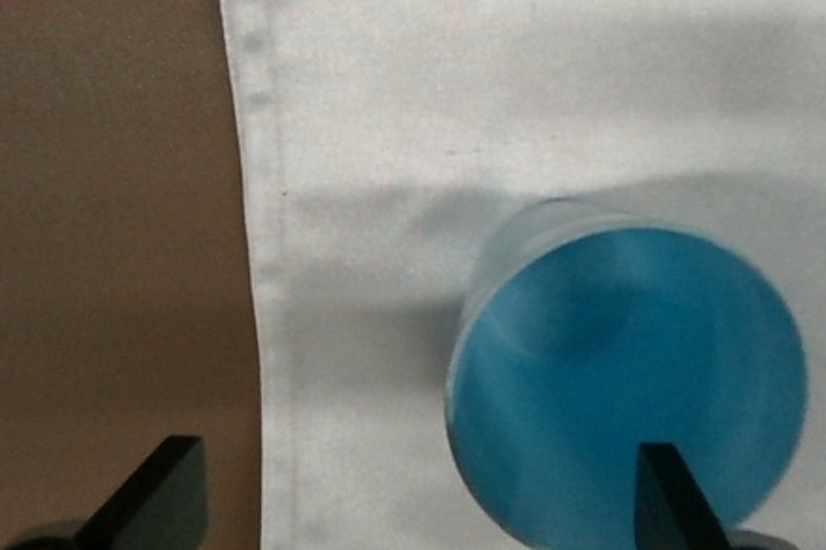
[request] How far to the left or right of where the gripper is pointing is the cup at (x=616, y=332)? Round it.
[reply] 6 cm right.
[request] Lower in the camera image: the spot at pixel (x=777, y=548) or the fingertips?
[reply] The spot at pixel (x=777, y=548).
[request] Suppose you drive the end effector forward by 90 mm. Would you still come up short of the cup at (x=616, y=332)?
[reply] No.
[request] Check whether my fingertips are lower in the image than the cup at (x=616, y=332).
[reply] Yes.
